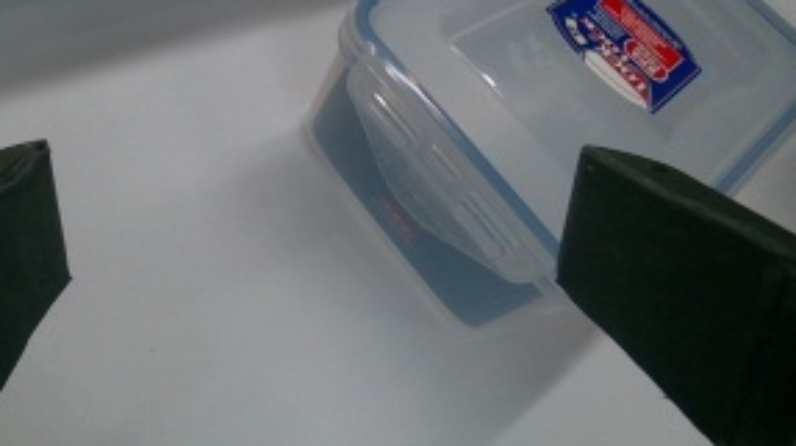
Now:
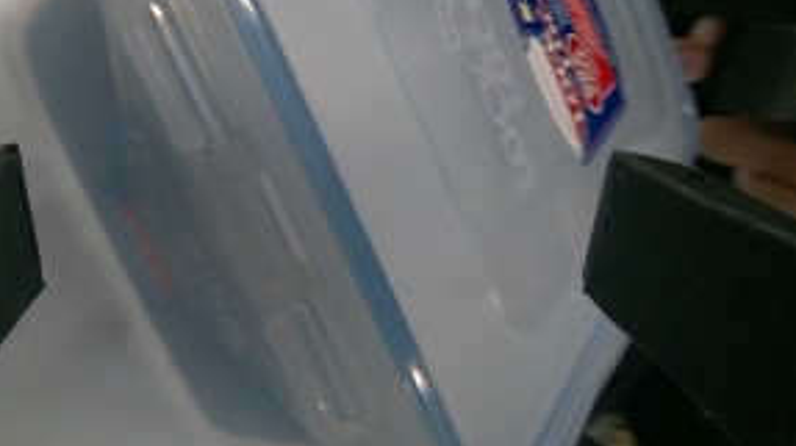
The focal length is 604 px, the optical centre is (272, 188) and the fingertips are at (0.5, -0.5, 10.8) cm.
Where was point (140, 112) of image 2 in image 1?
[379, 142]
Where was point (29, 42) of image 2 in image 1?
[317, 133]
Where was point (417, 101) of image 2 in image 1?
[507, 101]
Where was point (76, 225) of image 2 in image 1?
[355, 220]
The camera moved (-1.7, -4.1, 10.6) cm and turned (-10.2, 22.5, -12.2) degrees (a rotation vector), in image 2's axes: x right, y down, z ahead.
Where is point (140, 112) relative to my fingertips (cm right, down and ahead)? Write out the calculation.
In image 1: (379, 142)
Lens distortion: small
Corrected for the turn = (379, 142) rotated by (10.2, -22.5, 12.2) degrees = (159, 29)
Shift in y = 29 − 112 = -83 px
Pixels from centre = 29 − 188 = -159 px
Depth = (focal length × move down − pixels from centre × move ahead) / shift = (604 × (-4.1) − (-159) × 10.6) / (-83) = (-2476.4 − (-1685.4)) / (-83) = -791 / (-83) = 9.5 cm
Right of the camera = (x − centre x) × depth / focal length = (140 − 272) × 9.5 / 604 = -2.1 cm
Down from the camera = (y − centre y) × depth / focal length = (112 − 188) × 9.5 / 604 = -1.2 cm
Offset = (right, down, depth) − fingertips = (-2.1, -1.2, 9.5) − (0.5, -0.5, 10.8) = (-2.6, -0.7, -1.3) cm
Between the fingers? maybe
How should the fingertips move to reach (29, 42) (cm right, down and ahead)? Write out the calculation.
In image 1: (317, 133)
Lens distortion: small
Corrected for the turn = (317, 133) rotated by (10.2, -22.5, 12.2) degrees = (96, 1)
Shift in x = 96 − 29 = 67 px
Pixels from centre = 96 − 272 = -176 px
Depth = (focal length × move right − pixels from centre × move ahead) / shift = (604 × (-1.7) − (-176) × 10.6) / 67 = (-1026.8 − (-1865.6)) / 67 = 838.8 / 67 = 12.5 cm
Right of the camera = (x − centre x) × depth / focal length = (29 − 272) × 12.5 / 604 = -5.0 cm
Down from the camera = (y − centre y) × depth / focal length = (42 − 188) × 12.5 / 604 = -3.0 cm
Offset = (right, down, depth) − fingertips = (-5.0, -3.0, 12.5) − (0.5, -0.5, 10.8) = (-5.5, -2.5, 1.7) cm
Between the fingers? no
